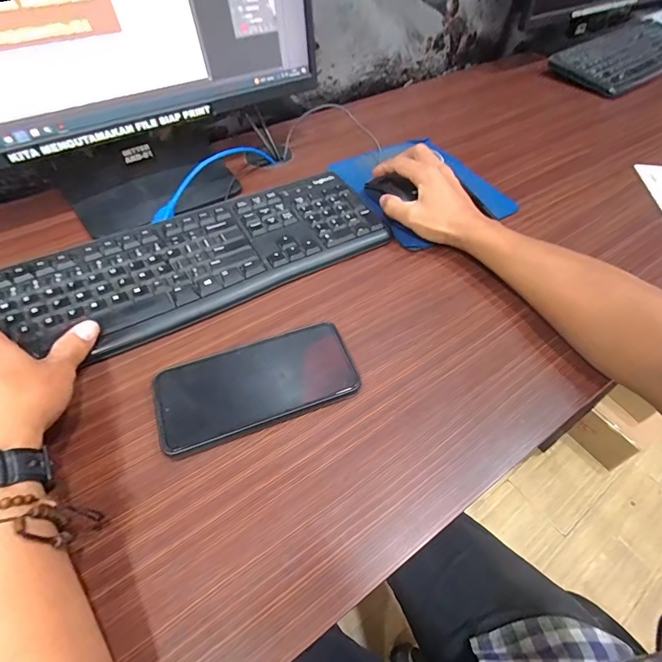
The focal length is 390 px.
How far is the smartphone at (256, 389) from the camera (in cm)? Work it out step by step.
Edges: (156, 419), (349, 354)
Physical size across the line of sight ≈ 17.3 cm
Size in the image = √((349 - 156)² + (419 - 354)²) = 204 px
Depth = focal length · physical size / size in the image = 390 · 17.3 / 204 = 33.1 cm
